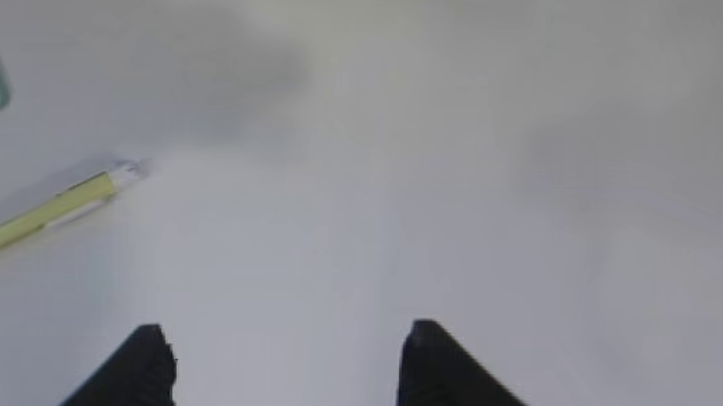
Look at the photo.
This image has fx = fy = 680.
The left/right displacement of the yellow-green pen at (93, 193) relative to the tool tip is 8 centimetres to the left.
The remaining forward travel before the fingers are even with the yellow-green pen at (93, 193) is 18 centimetres.
